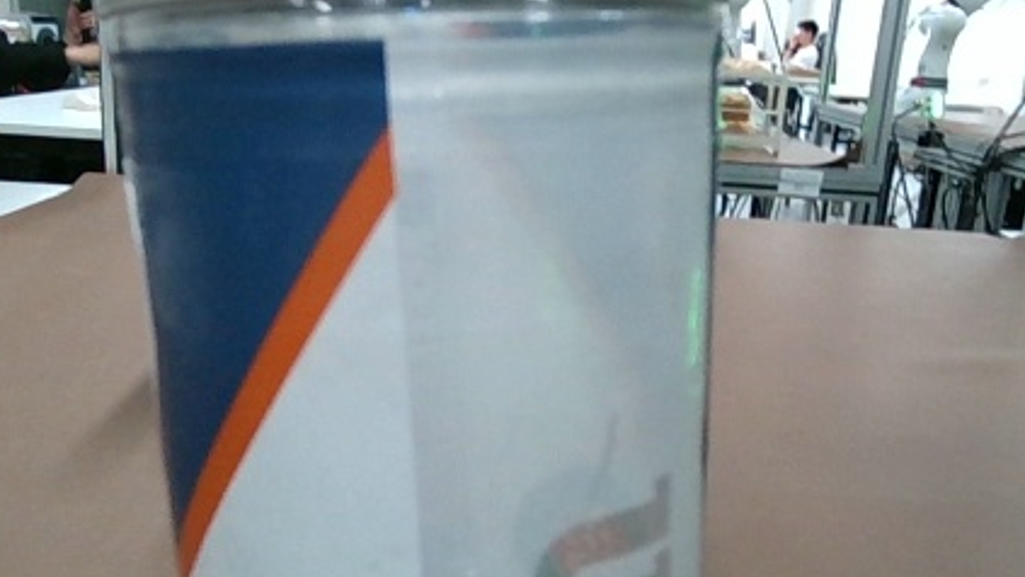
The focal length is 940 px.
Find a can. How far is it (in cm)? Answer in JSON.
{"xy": [420, 180], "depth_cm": 8.4}
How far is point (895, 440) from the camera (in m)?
0.53
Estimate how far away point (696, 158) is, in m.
0.10
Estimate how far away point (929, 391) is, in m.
0.61
